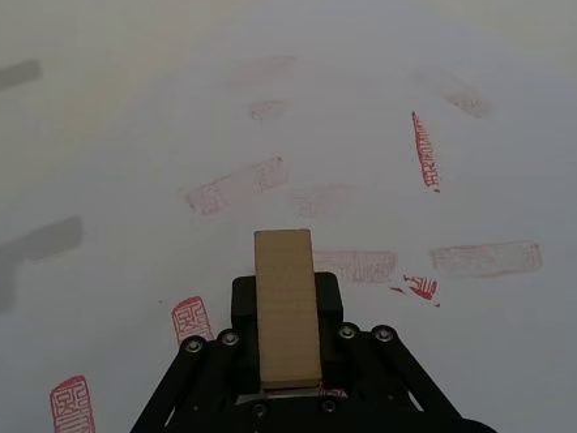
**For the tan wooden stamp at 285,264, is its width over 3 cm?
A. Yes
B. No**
B.

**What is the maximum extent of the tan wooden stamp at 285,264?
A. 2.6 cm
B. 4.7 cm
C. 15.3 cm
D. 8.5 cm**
B.

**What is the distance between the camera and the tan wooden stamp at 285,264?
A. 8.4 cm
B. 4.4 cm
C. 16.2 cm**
C.

